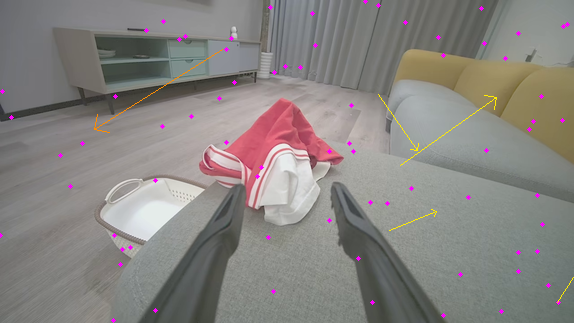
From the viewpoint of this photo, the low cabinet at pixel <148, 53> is 1.73 m away.
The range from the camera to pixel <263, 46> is 3.26 m.
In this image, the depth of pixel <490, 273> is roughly 0.23 m.
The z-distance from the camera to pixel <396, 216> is 0.30 m.
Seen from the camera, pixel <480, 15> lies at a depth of 2.68 m.
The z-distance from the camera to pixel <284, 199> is 0.25 m.
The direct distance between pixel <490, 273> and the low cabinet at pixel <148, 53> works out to 2.28 m.
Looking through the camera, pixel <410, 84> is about 2.08 m away.
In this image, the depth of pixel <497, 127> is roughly 0.90 m.
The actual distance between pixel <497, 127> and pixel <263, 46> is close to 3.16 m.
